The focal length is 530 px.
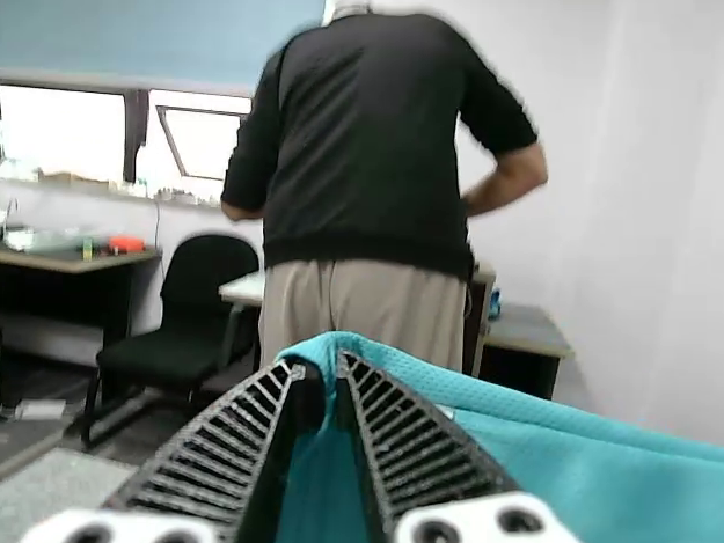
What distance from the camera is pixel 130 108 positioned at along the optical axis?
2.155 metres

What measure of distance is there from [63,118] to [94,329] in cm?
93.5

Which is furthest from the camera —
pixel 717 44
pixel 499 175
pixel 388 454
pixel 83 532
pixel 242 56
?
pixel 242 56

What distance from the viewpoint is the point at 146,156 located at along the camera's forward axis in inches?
85.55

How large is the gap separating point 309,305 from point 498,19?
1182mm

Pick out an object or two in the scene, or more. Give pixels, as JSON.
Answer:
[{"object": "teal shirt", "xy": [568, 460]}]

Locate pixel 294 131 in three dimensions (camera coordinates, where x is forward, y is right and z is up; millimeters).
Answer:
(767, -99, 206)

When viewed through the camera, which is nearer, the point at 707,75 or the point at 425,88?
the point at 425,88

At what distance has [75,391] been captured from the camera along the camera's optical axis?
6.789 feet

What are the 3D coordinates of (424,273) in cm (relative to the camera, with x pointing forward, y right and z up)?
(72.8, 8.6, -0.3)

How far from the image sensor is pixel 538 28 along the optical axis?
4.901ft

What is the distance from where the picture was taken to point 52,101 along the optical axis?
2.278 metres

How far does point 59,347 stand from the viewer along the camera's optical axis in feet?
7.549

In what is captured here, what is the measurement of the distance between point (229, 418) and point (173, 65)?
224.0cm

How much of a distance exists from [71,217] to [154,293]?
0.513m

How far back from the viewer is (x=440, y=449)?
0.095 metres

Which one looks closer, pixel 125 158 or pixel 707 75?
pixel 707 75

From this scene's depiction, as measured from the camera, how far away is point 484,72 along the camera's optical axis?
0.796m
